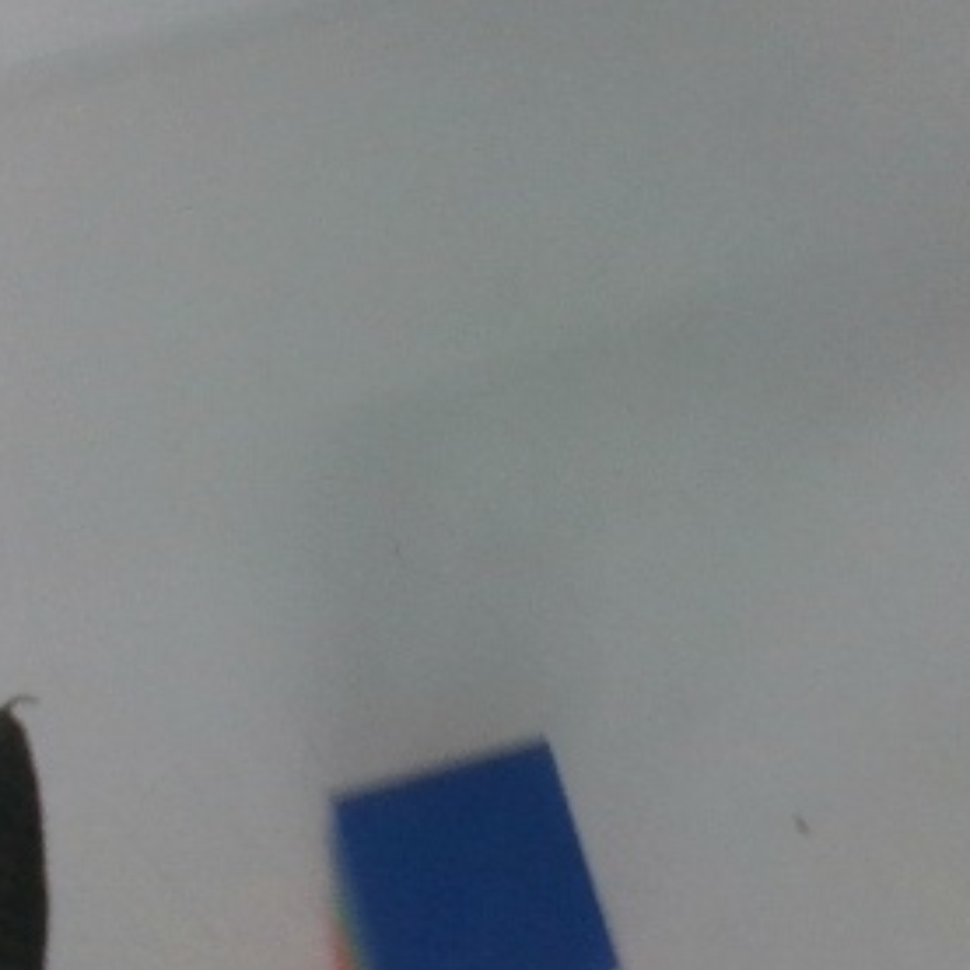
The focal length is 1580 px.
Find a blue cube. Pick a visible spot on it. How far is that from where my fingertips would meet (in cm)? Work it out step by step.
Where the fingertips would meet: at (523, 813), depth ~ 11.9 cm
Blue cube: at (467, 894), depth ~ 32.6 cm
Forward = object depth - fingertip depth = 32.6 - 11.9 = 20.7 cm
Right of the fingertips ~ -0.5 cm
Down from the fingertips ~ 7.0 cm
Total distance = sqrt(forward**2 + right**2 + down**2) = sqrt(20.7**2 + (-0.5)**2 + 7.0**2) = 21.9 cm
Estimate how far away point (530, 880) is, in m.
0.328
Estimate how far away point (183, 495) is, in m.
0.526
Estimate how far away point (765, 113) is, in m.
0.620
